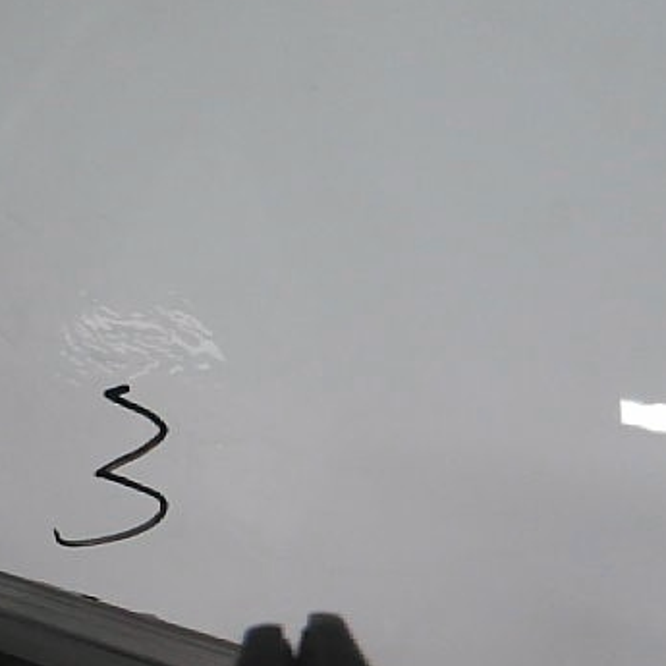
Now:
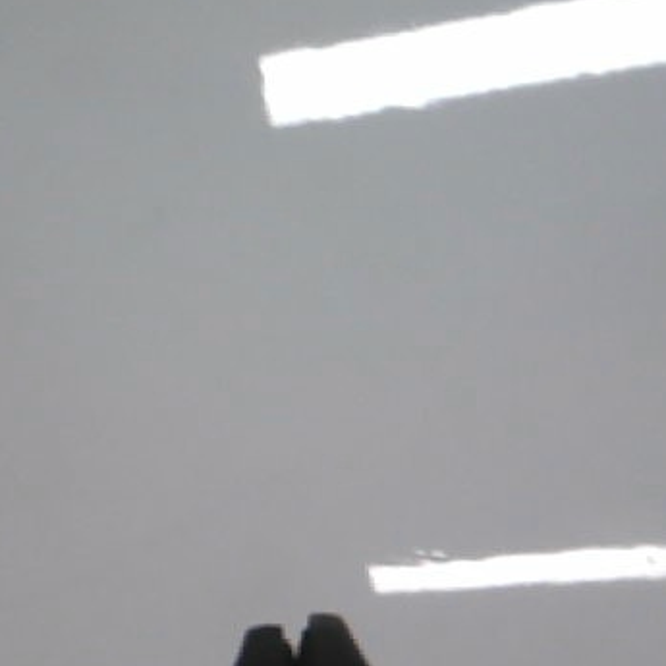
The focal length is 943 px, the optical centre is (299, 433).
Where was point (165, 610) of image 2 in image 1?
[492, 620]
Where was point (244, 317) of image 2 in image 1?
[640, 348]
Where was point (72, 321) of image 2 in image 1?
[453, 307]
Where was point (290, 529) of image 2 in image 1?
[638, 583]
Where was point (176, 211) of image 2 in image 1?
[591, 209]
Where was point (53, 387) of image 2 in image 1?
[421, 371]
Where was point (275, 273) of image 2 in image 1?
out of view
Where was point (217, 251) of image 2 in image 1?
[627, 266]
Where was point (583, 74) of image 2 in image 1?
out of view
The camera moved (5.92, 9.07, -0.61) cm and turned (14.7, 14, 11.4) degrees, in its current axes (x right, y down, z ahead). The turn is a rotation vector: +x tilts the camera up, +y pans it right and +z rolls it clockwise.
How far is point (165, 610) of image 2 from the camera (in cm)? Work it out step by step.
In image 1: (492, 620)
Lens distortion: small
Corrected for the turn = (492, 620) rotated by (-14.7, -14, -11.4) degrees = (326, 859)
Parallax in y = 859 - 610 = 249 px
Pixels from centre = 859 - 433 = 426 px
Depth = (focal length × move down - pixels from centre × move ahead) / parallax = (943 × 9.07 - 426 × (-0.61)) / 249 = (8553.01 - (-259.86)) / 249 = 8812.87 / 249 = 35.4 cm
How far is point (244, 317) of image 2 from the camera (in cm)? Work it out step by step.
In image 1: (640, 348)
Lens distortion: small
Corrected for the turn = (640, 348) rotated by (-14.7, -14, -11.4) degrees = (399, 549)
Parallax in y = 549 - 317 = 232 px
Pixels from centre = 549 - 433 = 116 px
Depth = (focal length × move down - pixels from centre × move ahead) / parallax = (943 × 9.07 - 116 × (-0.61)) / 232 = (8553.01 - (-70.76)) / 232 = 8623.77 / 232 = 37.2 cm
